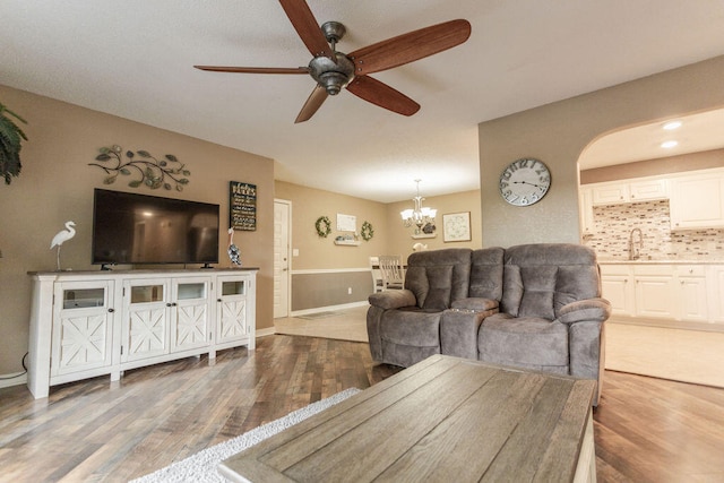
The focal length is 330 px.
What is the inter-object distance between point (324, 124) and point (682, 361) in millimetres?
4159

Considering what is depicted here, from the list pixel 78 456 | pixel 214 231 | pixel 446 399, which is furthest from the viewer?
pixel 214 231

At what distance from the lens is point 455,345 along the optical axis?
8.66ft

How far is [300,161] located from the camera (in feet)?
16.1

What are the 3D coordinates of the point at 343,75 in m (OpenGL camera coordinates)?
(-0.11, 0.95, -1.89)

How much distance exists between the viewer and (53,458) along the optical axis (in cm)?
164

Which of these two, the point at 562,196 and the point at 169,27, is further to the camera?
the point at 562,196

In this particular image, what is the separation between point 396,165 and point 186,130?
2921 mm

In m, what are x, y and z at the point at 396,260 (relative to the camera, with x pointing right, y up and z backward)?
(0.52, -0.29, -5.04)

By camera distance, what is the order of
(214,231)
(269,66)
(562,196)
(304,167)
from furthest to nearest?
(304,167), (214,231), (562,196), (269,66)

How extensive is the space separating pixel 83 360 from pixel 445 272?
324 cm

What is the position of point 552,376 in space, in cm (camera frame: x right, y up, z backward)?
(87, -62, -152)

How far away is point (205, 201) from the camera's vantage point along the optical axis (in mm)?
3992

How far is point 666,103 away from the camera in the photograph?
271 cm

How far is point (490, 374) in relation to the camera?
5.06ft

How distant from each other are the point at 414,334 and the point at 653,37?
274 centimetres

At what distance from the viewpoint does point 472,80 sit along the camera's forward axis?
2.79 metres

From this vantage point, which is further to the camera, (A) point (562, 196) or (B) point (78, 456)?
(A) point (562, 196)

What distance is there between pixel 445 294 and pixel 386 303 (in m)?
0.63

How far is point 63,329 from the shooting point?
101 inches

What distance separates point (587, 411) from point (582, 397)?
0.13m

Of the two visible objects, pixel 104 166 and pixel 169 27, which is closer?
pixel 169 27

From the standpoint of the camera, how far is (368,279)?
25.7 ft
